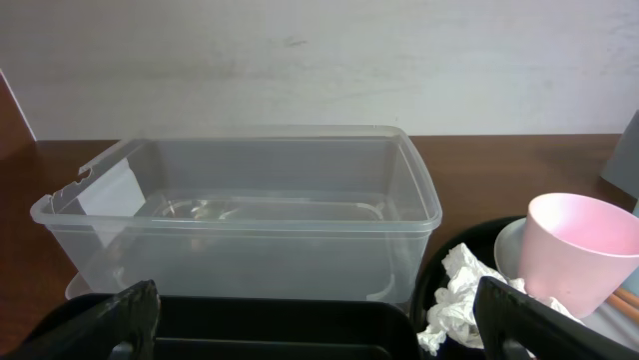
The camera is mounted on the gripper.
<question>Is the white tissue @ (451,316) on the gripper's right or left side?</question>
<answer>Right</answer>
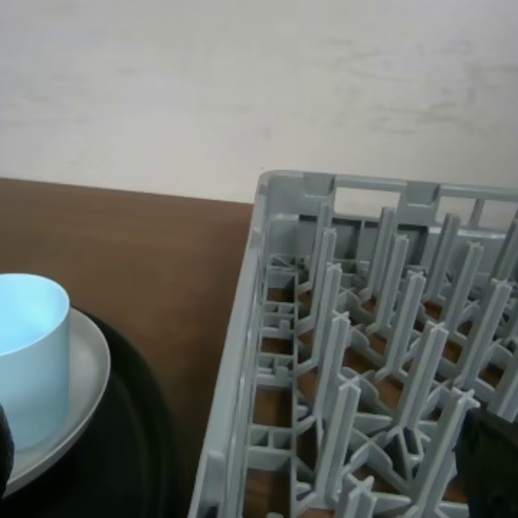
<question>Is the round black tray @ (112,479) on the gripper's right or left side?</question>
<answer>Left</answer>
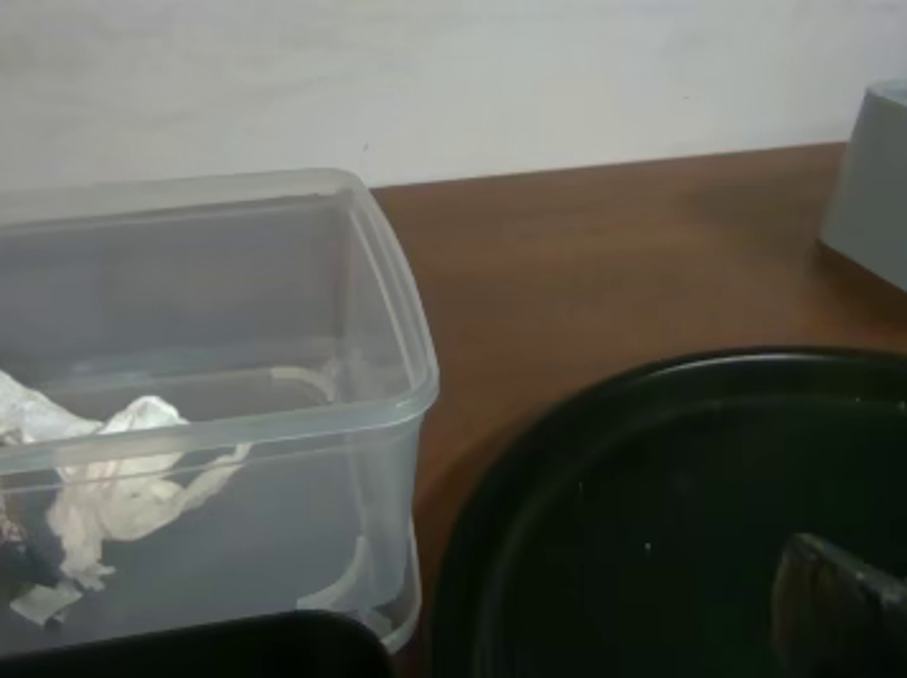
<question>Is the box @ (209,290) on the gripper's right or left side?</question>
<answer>Left</answer>
